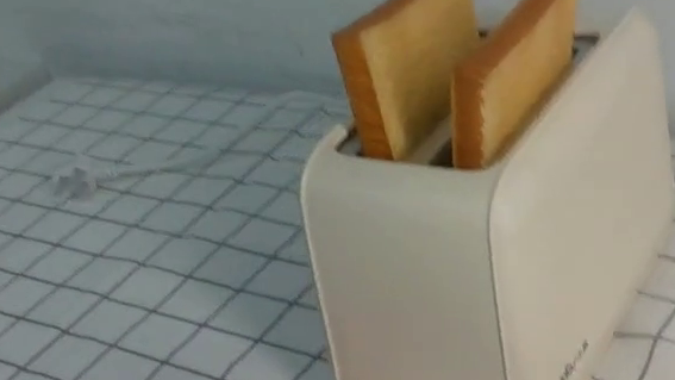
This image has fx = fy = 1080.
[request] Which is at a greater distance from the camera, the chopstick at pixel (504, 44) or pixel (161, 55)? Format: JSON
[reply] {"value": null}
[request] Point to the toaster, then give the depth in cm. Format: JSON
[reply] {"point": [495, 300], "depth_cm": 49.2}
